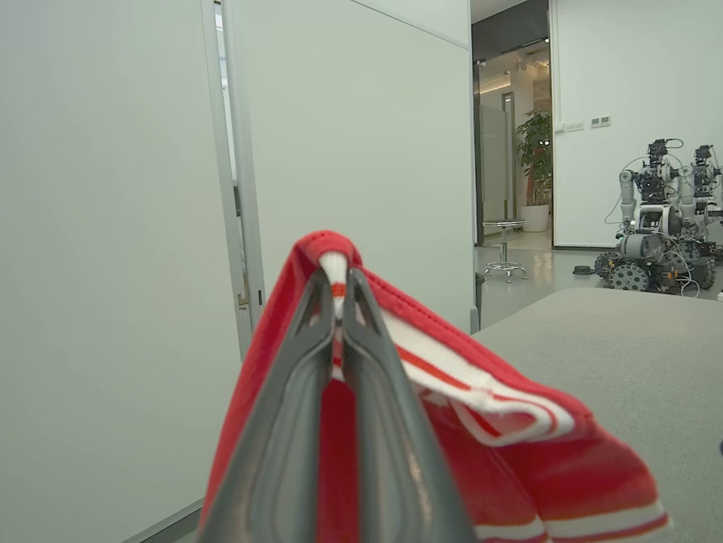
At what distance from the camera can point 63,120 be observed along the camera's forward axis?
546 millimetres

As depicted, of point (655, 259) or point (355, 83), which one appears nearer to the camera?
point (355, 83)

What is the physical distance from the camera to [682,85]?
9.642 feet

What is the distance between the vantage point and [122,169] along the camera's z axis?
620mm

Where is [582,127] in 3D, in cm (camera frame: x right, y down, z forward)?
(203.5, -132.6, 353.0)

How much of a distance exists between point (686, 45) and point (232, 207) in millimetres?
3818

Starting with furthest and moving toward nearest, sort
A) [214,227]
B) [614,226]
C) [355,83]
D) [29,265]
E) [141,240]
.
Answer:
[614,226], [355,83], [214,227], [141,240], [29,265]

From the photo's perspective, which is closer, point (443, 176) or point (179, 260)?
point (179, 260)

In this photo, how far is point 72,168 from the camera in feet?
1.850

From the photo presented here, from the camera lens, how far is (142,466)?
2.249ft

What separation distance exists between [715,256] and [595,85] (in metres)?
1.724

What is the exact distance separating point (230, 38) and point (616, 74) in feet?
12.180

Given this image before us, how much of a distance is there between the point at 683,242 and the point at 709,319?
200.0 centimetres

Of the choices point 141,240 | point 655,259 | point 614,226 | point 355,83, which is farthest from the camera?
point 614,226

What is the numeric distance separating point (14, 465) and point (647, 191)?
3138 mm

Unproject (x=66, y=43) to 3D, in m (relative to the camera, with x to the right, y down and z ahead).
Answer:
(-0.481, -0.374, 0.534)

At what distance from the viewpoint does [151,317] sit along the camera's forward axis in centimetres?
67.9

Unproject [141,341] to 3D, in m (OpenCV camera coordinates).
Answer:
(-0.417, 0.134, 0.670)

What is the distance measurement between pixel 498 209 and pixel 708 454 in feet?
14.054

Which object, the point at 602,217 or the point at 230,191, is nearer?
the point at 230,191

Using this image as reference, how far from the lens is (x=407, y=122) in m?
1.178

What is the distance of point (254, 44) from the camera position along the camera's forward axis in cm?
78.5

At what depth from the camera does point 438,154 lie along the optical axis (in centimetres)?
131.1
